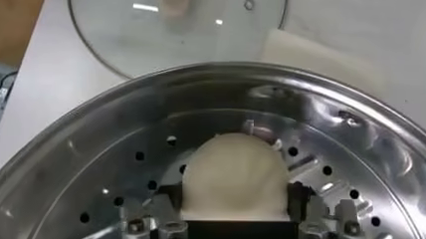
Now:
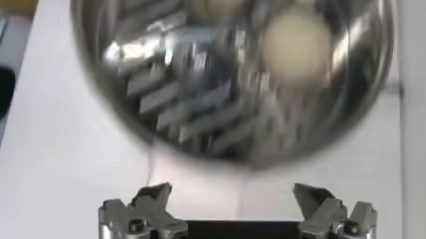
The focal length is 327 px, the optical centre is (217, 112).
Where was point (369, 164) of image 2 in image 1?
out of view
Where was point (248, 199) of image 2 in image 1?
out of view
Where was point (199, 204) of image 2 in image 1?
out of view
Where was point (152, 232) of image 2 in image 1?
on the gripper
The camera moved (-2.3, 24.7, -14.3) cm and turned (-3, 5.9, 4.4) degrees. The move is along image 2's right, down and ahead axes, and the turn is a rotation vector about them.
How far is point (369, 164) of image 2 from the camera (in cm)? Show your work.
Same point in image 1: out of view, so can't triangulate
Depth ≈ 49.0 cm
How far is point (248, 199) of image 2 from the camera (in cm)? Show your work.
Same point in image 1: out of view, so can't triangulate
Depth ≈ 46.0 cm
